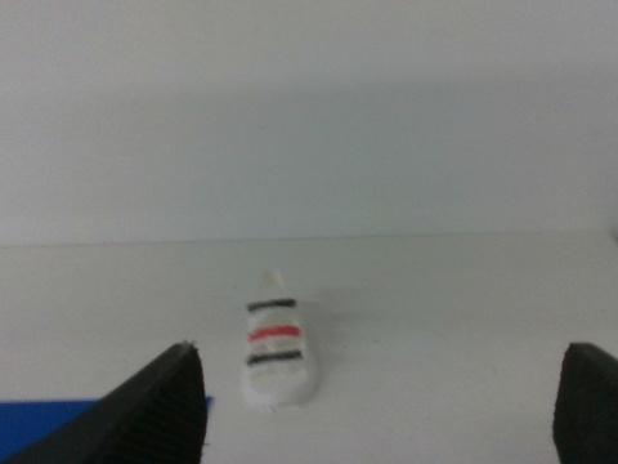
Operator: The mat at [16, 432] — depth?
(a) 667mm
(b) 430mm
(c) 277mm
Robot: b
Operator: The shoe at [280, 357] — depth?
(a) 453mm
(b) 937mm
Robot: a
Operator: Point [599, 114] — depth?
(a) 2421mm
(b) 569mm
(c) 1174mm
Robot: b
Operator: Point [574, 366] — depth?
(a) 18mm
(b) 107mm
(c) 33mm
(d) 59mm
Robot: b
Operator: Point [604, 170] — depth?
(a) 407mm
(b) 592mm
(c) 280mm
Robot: b
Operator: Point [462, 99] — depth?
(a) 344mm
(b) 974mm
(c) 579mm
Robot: c
